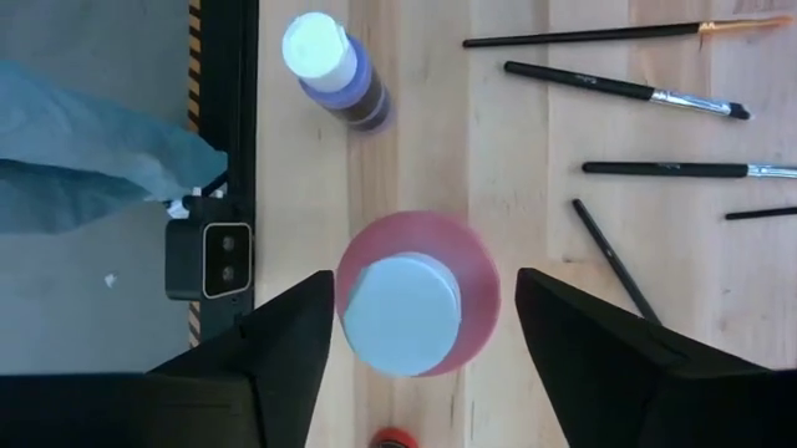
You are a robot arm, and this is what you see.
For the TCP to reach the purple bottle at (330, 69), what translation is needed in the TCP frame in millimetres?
37 left, 57 up, 77 forward
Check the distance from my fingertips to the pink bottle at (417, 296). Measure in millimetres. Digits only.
22
